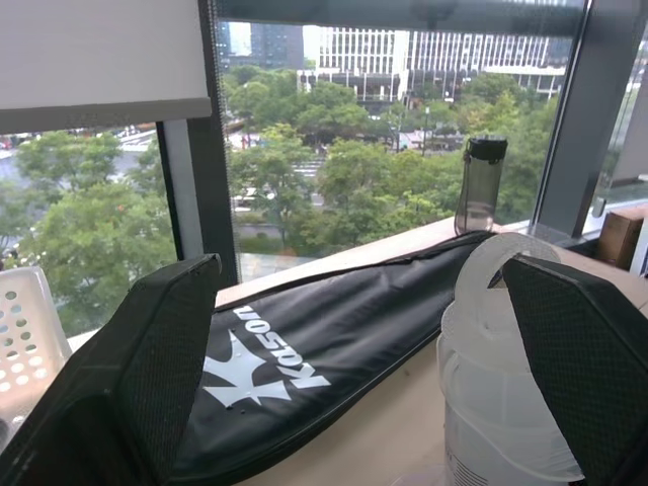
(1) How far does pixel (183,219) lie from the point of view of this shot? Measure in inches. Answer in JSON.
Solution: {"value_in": 31.1}
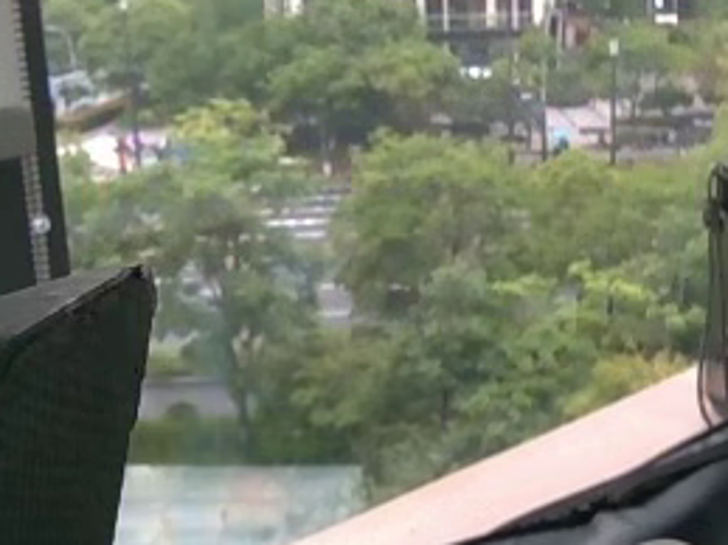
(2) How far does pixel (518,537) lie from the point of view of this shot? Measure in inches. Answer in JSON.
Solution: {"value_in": 22.4}
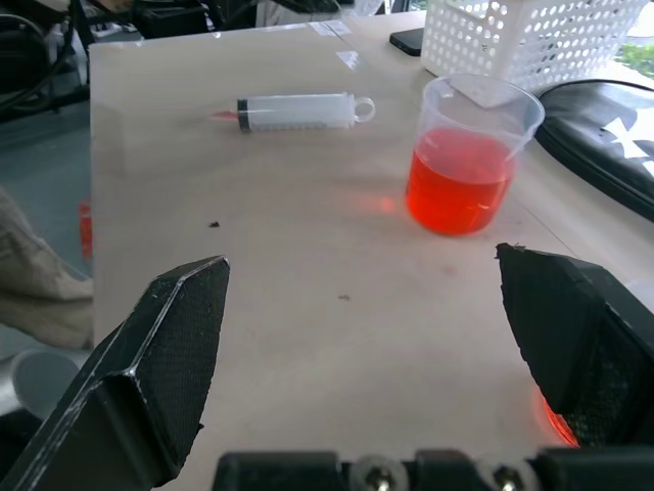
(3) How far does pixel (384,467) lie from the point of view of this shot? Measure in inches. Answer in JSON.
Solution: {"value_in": 2.1}
